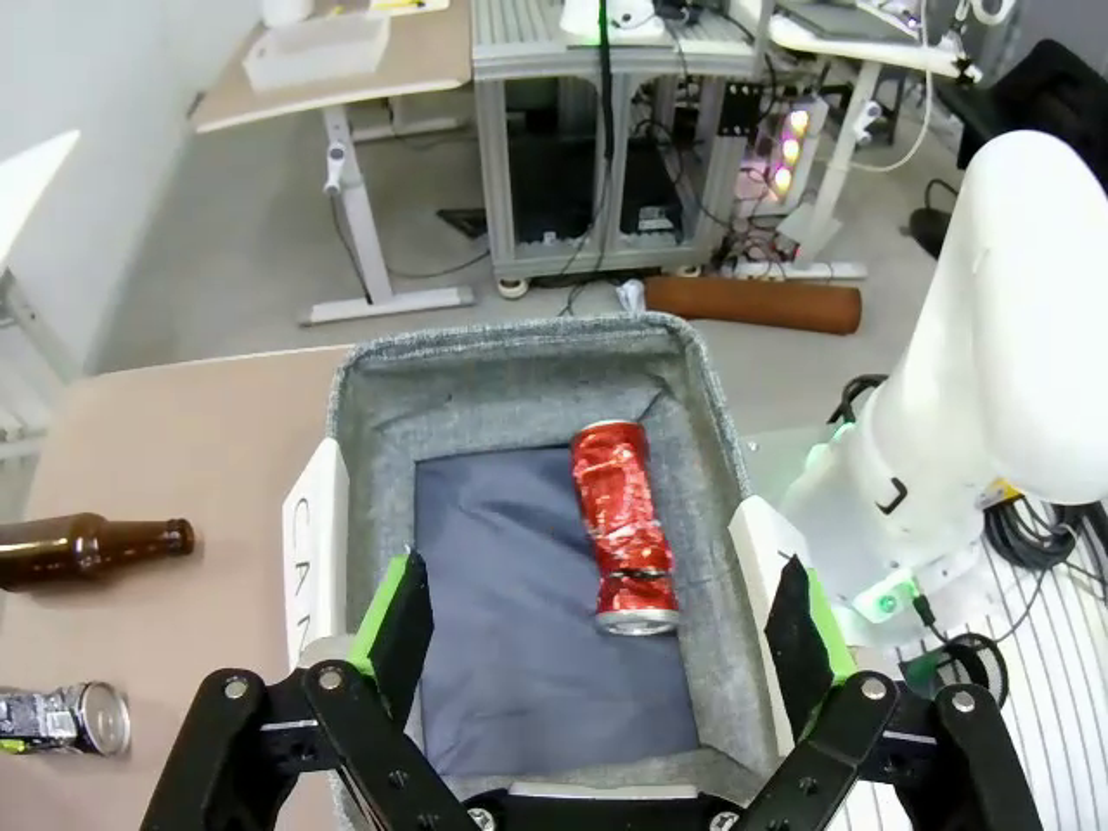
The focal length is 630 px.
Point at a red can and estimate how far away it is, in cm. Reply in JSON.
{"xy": [624, 525], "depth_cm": 36.2}
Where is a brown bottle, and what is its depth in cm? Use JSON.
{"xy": [87, 547], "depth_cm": 34.7}
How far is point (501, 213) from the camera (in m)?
1.468
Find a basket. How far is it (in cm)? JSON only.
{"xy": [521, 355], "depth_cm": 38.5}
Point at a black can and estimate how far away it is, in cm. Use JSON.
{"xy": [61, 714], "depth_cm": 28.1}
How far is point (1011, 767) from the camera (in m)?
0.068
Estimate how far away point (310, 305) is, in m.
1.746
